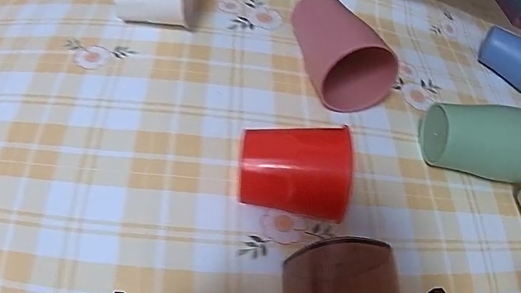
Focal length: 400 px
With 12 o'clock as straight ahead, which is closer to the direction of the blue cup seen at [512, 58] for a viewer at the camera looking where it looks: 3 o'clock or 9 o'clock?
3 o'clock
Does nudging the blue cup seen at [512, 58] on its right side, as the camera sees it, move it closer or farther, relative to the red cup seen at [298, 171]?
closer
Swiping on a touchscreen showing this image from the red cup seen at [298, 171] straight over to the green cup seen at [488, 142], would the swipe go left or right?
right
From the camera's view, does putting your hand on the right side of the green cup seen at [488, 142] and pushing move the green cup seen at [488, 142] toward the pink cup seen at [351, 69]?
yes
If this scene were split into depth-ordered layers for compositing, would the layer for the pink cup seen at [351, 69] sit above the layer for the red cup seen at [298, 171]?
no
